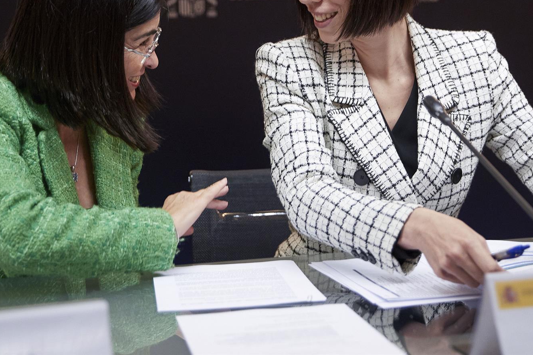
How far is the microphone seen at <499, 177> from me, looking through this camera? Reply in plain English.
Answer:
The camera is 1.35 m from the microphone seen at <499, 177>.
